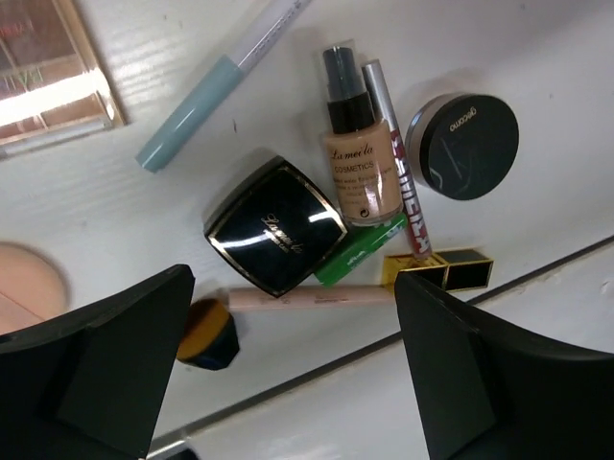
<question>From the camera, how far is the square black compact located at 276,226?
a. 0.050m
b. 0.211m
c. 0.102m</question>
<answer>b</answer>
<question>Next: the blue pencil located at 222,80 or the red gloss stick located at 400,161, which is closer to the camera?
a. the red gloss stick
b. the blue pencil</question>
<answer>b</answer>
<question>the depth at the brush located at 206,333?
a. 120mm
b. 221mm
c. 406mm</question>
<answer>b</answer>
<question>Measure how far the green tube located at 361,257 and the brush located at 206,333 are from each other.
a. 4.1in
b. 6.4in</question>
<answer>a</answer>
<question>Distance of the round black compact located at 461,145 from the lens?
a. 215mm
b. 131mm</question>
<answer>a</answer>
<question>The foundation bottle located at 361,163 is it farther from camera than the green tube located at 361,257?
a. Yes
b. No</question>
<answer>b</answer>
